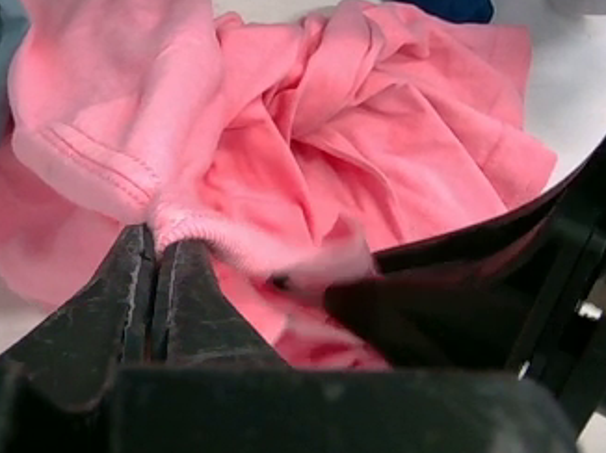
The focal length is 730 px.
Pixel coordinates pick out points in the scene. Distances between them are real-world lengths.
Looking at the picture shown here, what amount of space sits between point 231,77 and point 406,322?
4.83 inches

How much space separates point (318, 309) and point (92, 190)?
0.379 ft

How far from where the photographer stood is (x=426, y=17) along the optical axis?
0.43 metres

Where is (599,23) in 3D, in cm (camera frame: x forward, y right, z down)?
(52.6, 20.2, -14.1)

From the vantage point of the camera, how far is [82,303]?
100 mm

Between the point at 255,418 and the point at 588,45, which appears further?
the point at 588,45

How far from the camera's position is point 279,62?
32.4 cm

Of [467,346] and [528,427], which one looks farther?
[467,346]

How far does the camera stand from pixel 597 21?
0.53 m

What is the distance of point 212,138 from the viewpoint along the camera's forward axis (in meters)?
0.29

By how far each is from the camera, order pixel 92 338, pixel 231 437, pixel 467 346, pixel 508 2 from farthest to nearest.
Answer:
pixel 508 2 → pixel 467 346 → pixel 92 338 → pixel 231 437

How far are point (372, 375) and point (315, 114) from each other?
0.32 m

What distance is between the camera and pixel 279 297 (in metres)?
0.30

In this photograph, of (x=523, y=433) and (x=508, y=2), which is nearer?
(x=523, y=433)

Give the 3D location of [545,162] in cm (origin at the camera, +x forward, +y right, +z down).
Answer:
(41.4, 12.9, -3.6)

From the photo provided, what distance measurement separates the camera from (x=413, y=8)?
0.42 metres

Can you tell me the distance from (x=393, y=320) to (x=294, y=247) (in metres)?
0.06

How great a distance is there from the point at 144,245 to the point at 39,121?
0.481 feet

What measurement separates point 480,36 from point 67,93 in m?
0.27

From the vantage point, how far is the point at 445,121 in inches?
15.82

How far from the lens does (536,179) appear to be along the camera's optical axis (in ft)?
1.36

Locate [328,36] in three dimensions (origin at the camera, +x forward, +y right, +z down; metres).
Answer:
(0.345, 0.012, -0.090)

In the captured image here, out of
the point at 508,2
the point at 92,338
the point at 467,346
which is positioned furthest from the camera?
the point at 508,2
